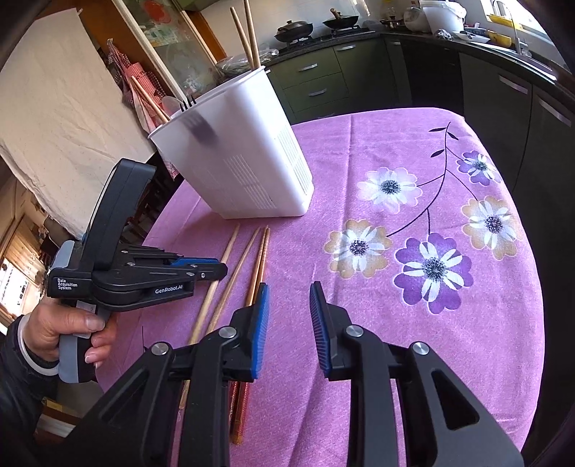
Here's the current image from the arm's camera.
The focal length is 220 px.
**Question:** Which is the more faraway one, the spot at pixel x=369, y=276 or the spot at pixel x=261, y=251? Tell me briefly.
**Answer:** The spot at pixel x=261, y=251, by depth.

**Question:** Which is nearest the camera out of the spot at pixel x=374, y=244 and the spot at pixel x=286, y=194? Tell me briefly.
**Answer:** The spot at pixel x=374, y=244 is closer.

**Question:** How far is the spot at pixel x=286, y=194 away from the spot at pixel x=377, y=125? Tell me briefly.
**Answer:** Around 8.7 in.

